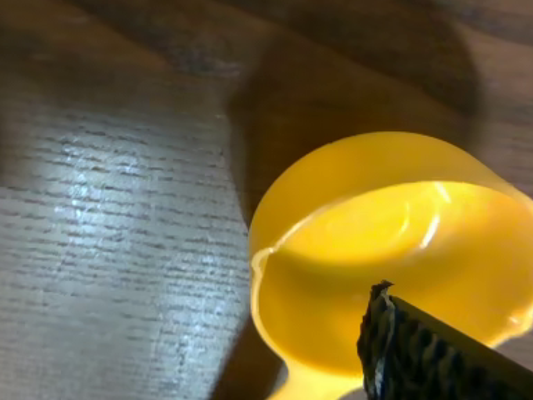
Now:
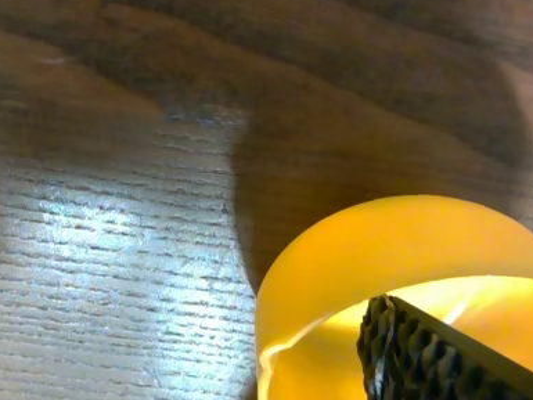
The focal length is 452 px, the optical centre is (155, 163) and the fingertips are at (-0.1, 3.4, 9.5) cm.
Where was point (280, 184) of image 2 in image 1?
[271, 130]
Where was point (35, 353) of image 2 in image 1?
[54, 288]
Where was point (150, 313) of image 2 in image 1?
[157, 250]
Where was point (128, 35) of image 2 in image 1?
out of view
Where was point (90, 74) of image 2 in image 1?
[108, 31]
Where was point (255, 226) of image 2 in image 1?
[248, 168]
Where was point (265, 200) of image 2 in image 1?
[257, 144]
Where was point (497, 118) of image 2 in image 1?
[454, 72]
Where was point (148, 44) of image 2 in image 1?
[158, 6]
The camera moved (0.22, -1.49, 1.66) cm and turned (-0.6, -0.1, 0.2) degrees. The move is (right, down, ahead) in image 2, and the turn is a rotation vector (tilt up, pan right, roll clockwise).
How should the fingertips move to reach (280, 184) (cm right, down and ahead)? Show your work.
Match in image 1: (271, 130)
Lens distortion: small
With the camera's turn undone = (271, 130) rotated by (0.6, 0.1, -0.2) degrees = (272, 125)
Shift in y = 125 - 184 = -59 px
Pixels from centre = 125 - 163 = -38 px
Depth = (focal length × move down - pixels from centre × move ahead) / shift = (452 × (-1.49) - (-38) × 1.66) / (-59) = (-673.48 - (-63.08)) / (-59) = -610.4 / (-59) = 10.3 cm
Right of the camera = (x - centre x) × depth / focal length = (280 - 155) × 10.3 / 452 = 2.8 cm
Down from the camera = (y - centre y) × depth / focal length = (184 - 163) × 10.3 / 452 = 0.5 cm
From the fingertips = (right, down, depth) - fingertips = (2.8, 0.5, 10.3) - (-0.1, 3.4, 9.5) = (2.9, -2.9, 0.8) cm
Between the fingers? no
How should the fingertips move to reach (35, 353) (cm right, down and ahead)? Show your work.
Match in image 1: (54, 288)
Lens distortion: small
With the camera's turn undone = (54, 288) rotated by (0.6, 0.1, -0.2) degrees = (56, 283)
Shift in y = 283 - 353 = -70 px
Pixels from centre = 283 - 163 = 120 px
Depth = (focal length × move down - pixels from centre × move ahead) / shift = (452 × (-1.49) - 120 × 1.66) / (-70) = (-673.48 - 199.2) / (-70) = -872.68 / (-70) = 12.5 cm
Right of the camera = (x - centre x) × depth / focal length = (35 - 155) × 12.5 / 452 = -3.3 cm
Down from the camera = (y - centre y) × depth / focal length = (353 - 163) × 12.5 / 452 = 5.3 cm
From the fingertips = (right, down, depth) - fingertips = (-3.3, 5.3, 12.5) - (-0.1, 3.4, 9.5) = (-3.2, 1.9, 3.0) cm
Between the fingers? no
